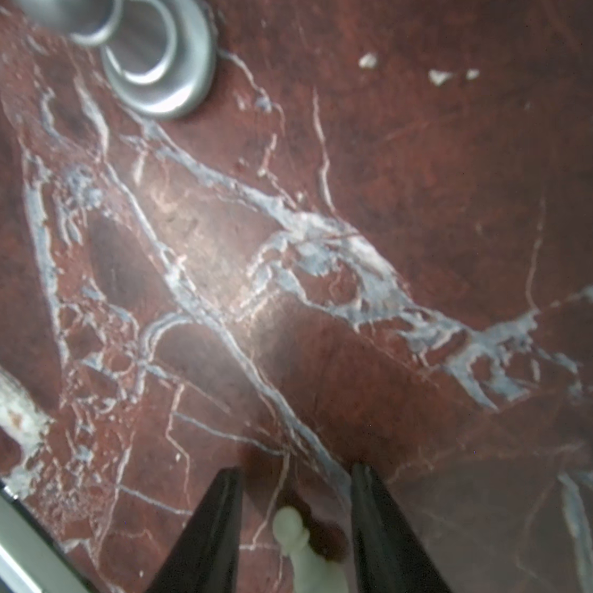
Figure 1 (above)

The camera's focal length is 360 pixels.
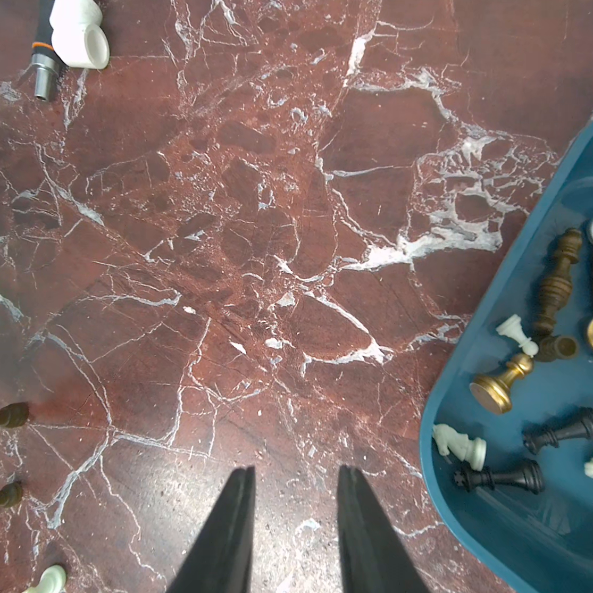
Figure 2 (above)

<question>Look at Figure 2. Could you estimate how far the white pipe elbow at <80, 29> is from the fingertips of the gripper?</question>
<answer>388 millimetres</answer>
